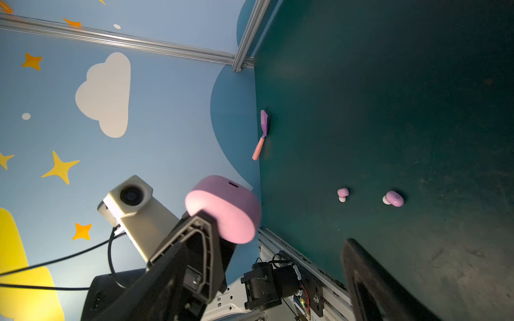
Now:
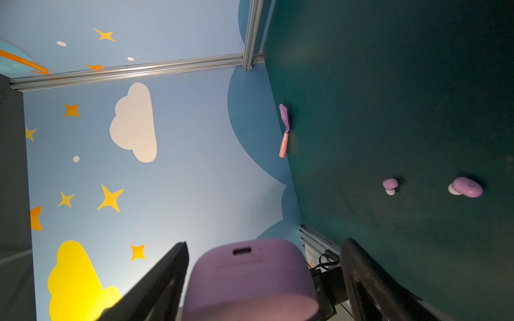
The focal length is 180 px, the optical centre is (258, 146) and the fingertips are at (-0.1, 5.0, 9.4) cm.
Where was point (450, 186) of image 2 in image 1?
[384, 197]
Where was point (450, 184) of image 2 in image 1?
[384, 195]
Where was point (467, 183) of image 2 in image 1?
[394, 196]
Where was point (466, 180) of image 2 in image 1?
[394, 194]
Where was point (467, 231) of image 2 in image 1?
[390, 233]
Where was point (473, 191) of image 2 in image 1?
[398, 201]
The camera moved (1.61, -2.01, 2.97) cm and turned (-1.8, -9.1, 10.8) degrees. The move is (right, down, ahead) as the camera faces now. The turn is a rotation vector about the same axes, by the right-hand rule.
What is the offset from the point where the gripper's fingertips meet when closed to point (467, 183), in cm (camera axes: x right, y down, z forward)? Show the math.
Match in image 1: (394, 196)
Lens distortion: small, but non-square pixels can throw off triangulation
Depth by eye ≈ 18.9 cm
Right of the camera = (x - centre x) * depth / focal length = (467 - 258) * 18.9 / 180 = 21.9 cm
Down from the camera = (y - centre y) * depth / focal length = (183 - 146) * 18.9 / 180 = 3.9 cm
From the fingertips = (right, down, depth) - fingertips = (21.9, 3.9, 18.9) - (-0.1, 5.0, 9.4) = (22.0, -1.1, 9.5) cm
Between the fingers? no
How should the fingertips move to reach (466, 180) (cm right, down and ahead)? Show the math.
Match in image 1: (394, 194)
Lens distortion: small, but non-square pixels can throw off triangulation
Depth by eye ≈ 19.0 cm
Right of the camera = (x - centre x) * depth / focal length = (466 - 258) * 19.0 / 180 = 22.0 cm
Down from the camera = (y - centre y) * depth / focal length = (180 - 146) * 19.0 / 180 = 3.6 cm
From the fingertips = (right, down, depth) - fingertips = (22.0, 3.6, 19.0) - (-0.1, 5.0, 9.4) = (22.1, -1.4, 9.6) cm
Between the fingers? no
